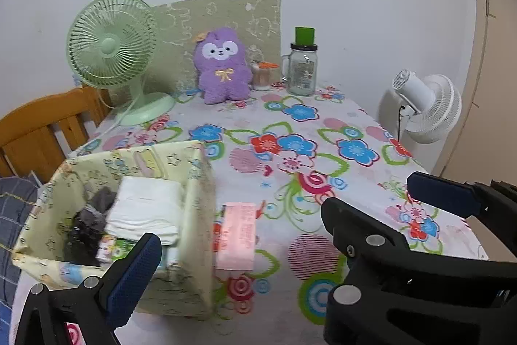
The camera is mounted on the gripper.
### Looking from the camera, where would a wedge on the pink packet @ 235,254 stop it from drifting sideways into the white fan @ 431,113, left or right?
(A) left
(B) right
B

### Which side should I shove the pale yellow cartoon-print storage bin @ 180,289 from, left or right, so it slides out of the frame across the closer side edge?
(A) left
(B) right
B

### Which side of the photo is the pale yellow cartoon-print storage bin @ 180,289 not on, right or left?
(A) right
(B) left
A

### If the photo were a map with north at the top, would the pink packet @ 235,254 be south of the purple plush toy @ 219,54?
(A) no
(B) yes
B

### Towing the white fan @ 431,113 and the green desk fan @ 112,36 away from the lens together, is the white fan @ 431,113 the trailing one?
(A) yes
(B) no
B

### Suppose the image is mirrored top-to-bottom; is the purple plush toy @ 219,54 then positioned lower in it than the pink packet @ 235,254?
(A) no
(B) yes
B

